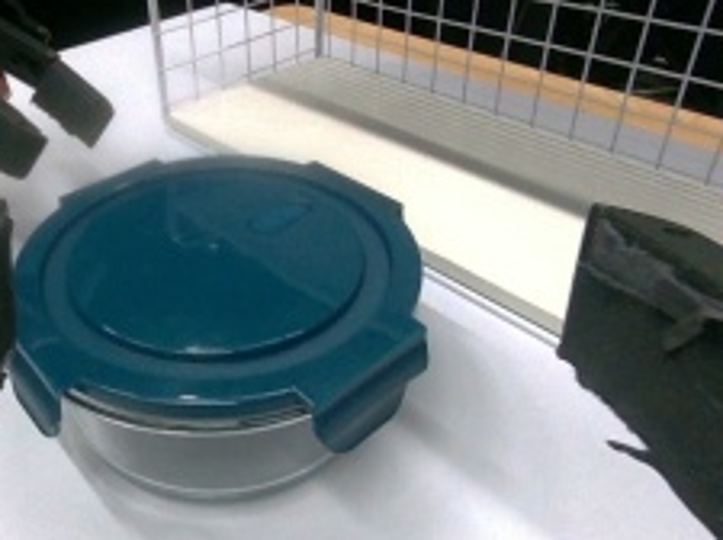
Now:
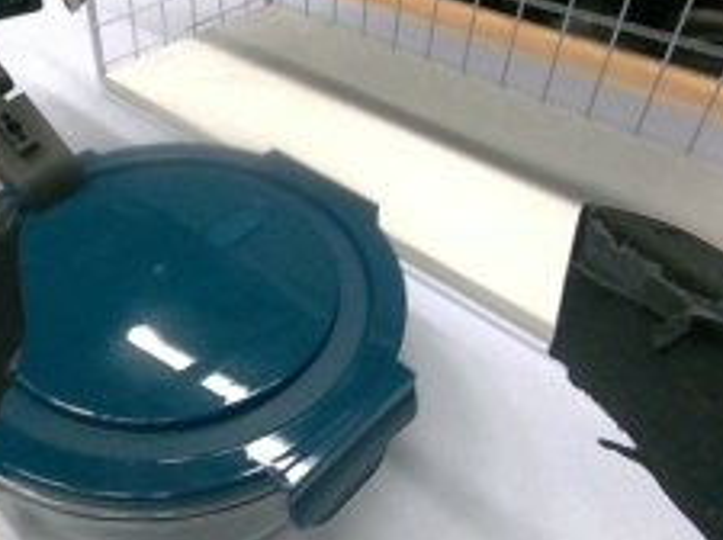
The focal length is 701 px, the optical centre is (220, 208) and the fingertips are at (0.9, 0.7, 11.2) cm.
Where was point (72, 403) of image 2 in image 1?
[133, 337]
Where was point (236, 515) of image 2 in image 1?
[269, 433]
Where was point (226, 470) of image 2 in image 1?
[257, 390]
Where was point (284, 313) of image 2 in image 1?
[313, 282]
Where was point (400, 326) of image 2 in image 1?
[415, 295]
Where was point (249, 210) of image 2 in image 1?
[290, 206]
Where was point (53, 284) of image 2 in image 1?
[120, 253]
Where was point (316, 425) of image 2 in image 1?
[336, 363]
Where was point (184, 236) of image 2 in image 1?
[233, 223]
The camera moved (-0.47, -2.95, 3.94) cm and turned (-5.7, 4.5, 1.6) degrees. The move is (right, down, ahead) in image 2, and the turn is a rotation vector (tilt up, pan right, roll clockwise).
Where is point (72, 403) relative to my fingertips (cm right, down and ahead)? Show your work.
Same point in image 1: (133, 337)
Lens distortion: small
Corrected for the turn = (133, 337) rotated by (5.7, -4.5, -1.6) degrees = (81, 270)
Disparity in y = 270 - 403 = -133 px
Pixels from centre = 270 - 208 = 62 px
Depth = (focal length * move down - pixels from centre * move ahead) / disparity = (701 * (-2.95) - 62 * 3.94) / (-133) = (-2067.95 - 244.28) / (-133) = -2312.23 / (-133) = 17.4 cm
Right of the camera = (x - centre x) * depth / focal length = (72 - 220) * 17.4 / 701 = -3.7 cm
Down from the camera = (y - centre y) * depth / focal length = (403 - 208) * 17.4 / 701 = 4.8 cm
Offset = (right, down, depth) - fingertips = (-3.7, 4.8, 17.4) - (0.9, 0.7, 11.2) = (-4.6, 4.1, 6.2) cm
Is that point where the fingertips would close? no
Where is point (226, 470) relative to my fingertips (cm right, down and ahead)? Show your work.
Same point in image 1: (257, 390)
Lens distortion: small
Corrected for the turn = (257, 390) rotated by (5.7, -4.5, -1.6) degrees = (206, 317)
Disparity in y = 317 - 470 = -153 px
Pixels from centre = 317 - 208 = 109 px
Depth = (focal length * move down - pixels from centre * move ahead) / disparity = (701 * (-2.95) - 109 * 3.94) / (-153) = (-2067.95 - 429.46) / (-153) = -2497.41 / (-153) = 16.3 cm
Right of the camera = (x - centre x) * depth / focal length = (226 - 220) * 16.3 / 701 = 0.1 cm
Down from the camera = (y - centre y) * depth / focal length = (470 - 208) * 16.3 / 701 = 6.1 cm
Offset = (right, down, depth) - fingertips = (0.1, 6.1, 16.3) - (0.9, 0.7, 11.2) = (-0.8, 5.4, 5.1) cm
Is that point where the fingertips would close? no
